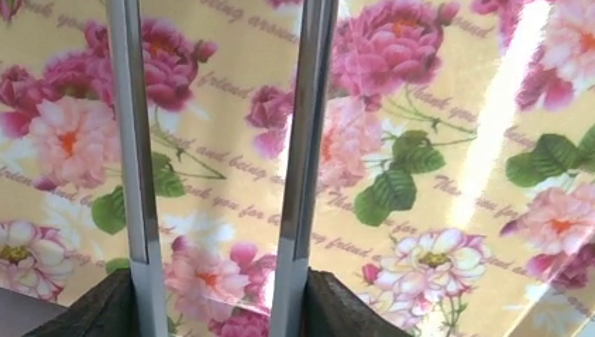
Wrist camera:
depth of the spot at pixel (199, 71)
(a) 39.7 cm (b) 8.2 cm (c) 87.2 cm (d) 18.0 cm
d
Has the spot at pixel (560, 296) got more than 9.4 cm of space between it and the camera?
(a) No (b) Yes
b
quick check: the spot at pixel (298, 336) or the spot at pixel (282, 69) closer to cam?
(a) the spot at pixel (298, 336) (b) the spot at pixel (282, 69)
a
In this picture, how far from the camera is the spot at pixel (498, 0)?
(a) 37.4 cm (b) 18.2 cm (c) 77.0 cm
b
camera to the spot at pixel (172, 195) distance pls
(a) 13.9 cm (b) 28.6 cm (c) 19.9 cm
c
